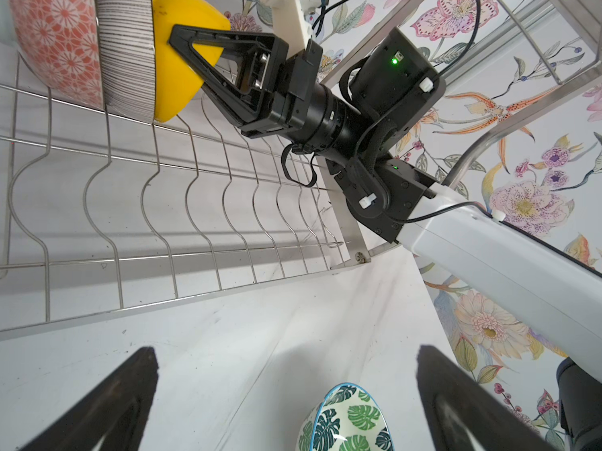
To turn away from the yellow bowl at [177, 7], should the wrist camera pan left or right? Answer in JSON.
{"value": "right"}
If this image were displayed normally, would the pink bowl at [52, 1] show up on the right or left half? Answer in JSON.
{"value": "left"}
